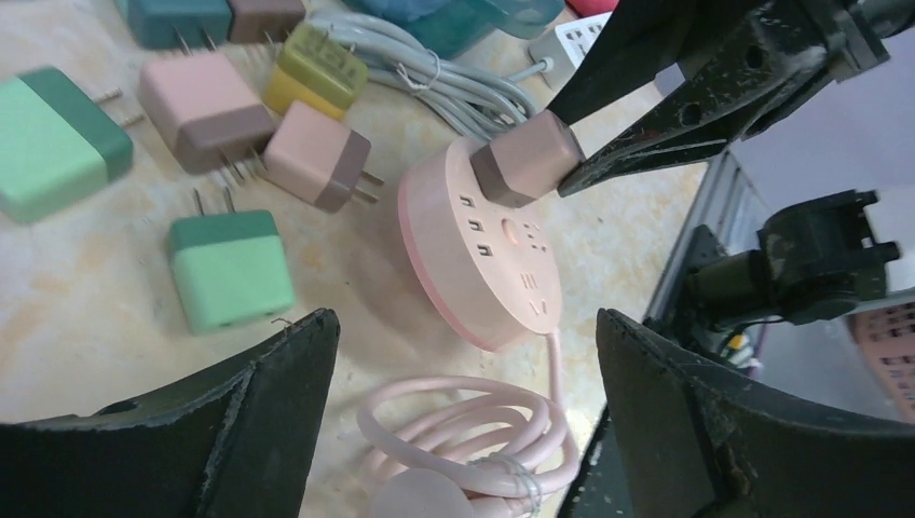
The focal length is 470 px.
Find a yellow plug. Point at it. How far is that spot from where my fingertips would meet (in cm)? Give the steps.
Where the fingertips would meet: pixel (465, 319), depth ≈ 14.9 cm
Yellow plug: pixel (318, 76), depth ≈ 22.7 cm
Forward = object depth - fingertip depth = 22.7 - 14.9 = 7.8 cm
Right of the fingertips ≈ -7.1 cm
Down from the fingertips ≈ -10.9 cm
Distance = √(forward² + right² + down²) = √(7.8² + (-7.1)² + (-10.9)²) = 15.2 cm
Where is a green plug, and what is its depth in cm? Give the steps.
Position in the image: (65, 145)
Edge pixels: (66, 78), (66, 205)
Apparent size = 205 - 78 = 127 px
Actual size ≈ 4.8 cm
Depth = focal length · actual size / apparent size = 470 · 4.8 / 127 = 17.8 cm
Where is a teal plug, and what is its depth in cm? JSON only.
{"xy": [227, 258], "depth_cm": 18.9}
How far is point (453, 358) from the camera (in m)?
0.271
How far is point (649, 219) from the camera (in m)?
0.464
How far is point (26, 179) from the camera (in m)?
0.160
